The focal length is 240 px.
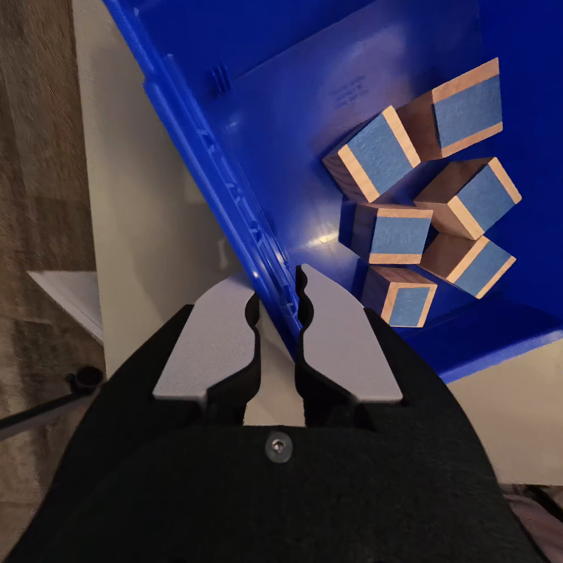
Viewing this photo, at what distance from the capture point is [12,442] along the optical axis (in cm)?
120.8

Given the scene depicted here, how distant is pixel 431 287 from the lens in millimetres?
179

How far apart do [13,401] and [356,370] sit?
67.93 inches

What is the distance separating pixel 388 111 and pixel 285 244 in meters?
0.108

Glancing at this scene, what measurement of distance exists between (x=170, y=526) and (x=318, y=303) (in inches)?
2.90

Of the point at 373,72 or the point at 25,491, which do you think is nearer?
the point at 373,72

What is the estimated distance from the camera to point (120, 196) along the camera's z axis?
17.7 cm

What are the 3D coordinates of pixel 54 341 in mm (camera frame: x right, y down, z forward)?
(-967, 255, 1008)

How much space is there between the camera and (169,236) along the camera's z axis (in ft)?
0.626

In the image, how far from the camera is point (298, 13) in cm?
12.8

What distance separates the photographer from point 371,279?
7.92 inches

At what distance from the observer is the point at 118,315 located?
21.2 centimetres

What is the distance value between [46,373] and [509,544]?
1.540 m

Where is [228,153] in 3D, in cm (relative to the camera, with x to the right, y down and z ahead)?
(-3.7, -9.0, 16.5)

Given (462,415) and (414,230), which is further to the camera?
(414,230)

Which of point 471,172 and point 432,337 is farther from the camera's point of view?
point 432,337

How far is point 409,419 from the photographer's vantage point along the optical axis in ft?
0.192

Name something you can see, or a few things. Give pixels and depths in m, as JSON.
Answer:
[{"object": "bin", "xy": [195, 146], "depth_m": 0.091}]
